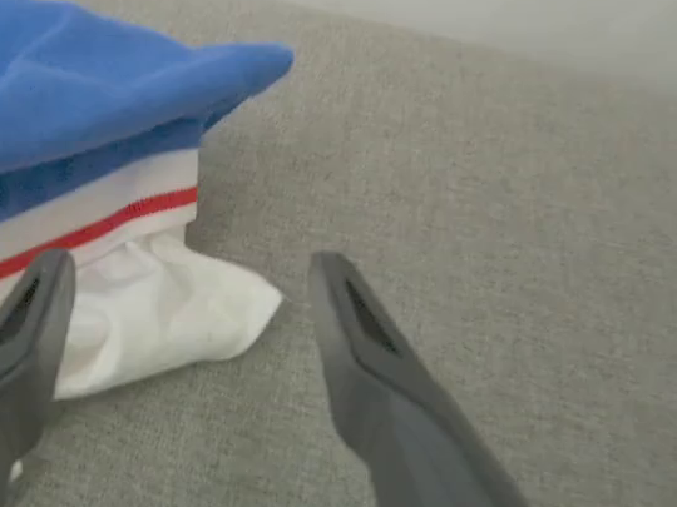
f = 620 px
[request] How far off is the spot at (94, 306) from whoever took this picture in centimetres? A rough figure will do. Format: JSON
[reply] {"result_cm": 14}
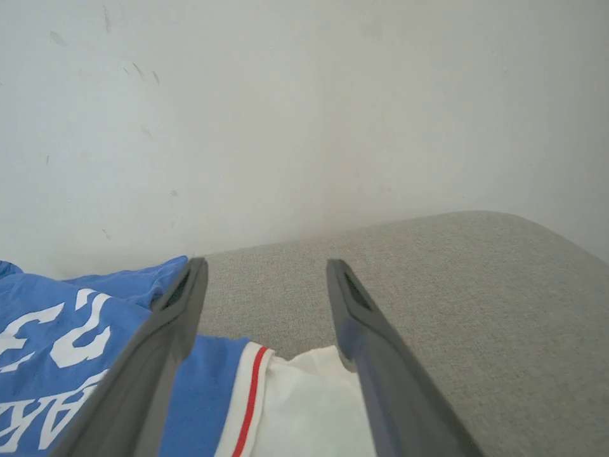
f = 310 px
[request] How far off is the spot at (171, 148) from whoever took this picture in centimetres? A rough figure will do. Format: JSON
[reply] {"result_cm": 40}
